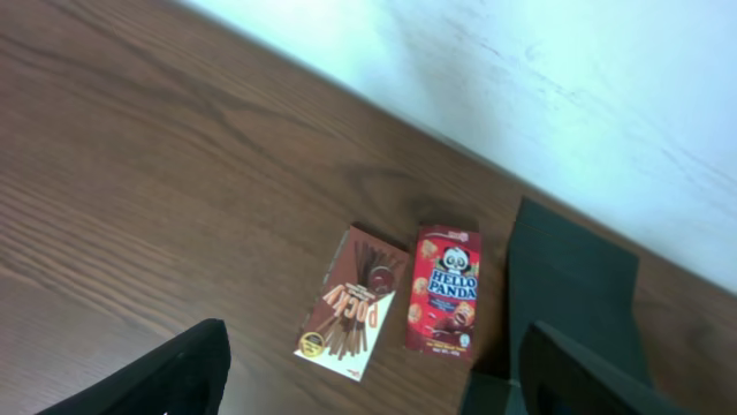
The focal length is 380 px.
Which is closer: the spot at (171, 310), the spot at (286, 146)? Reply in plain English. The spot at (171, 310) is in front.
Which is the more distant of the spot at (688, 356) and the spot at (168, 97)? Reply in plain English. The spot at (688, 356) lies farther out.
If you stretched a string from the spot at (286, 146) straight to the spot at (331, 234), how long would it be? Reply in plain English. Straight line: 12.2 cm.
what is distance of the spot at (23, 200) to the camera
Reply in plain English. Depth: 38.1 cm.
So how far away from us is the spot at (401, 133) in this picture? Reply in plain English. It's roughly 50.3 cm from the lens.
What is the depth value of the spot at (331, 234)? Reply in plain English. Close to 44.6 cm.
How far from the spot at (23, 200) is the spot at (401, 133)? Reply in plain English. My estimate is 42.6 cm.
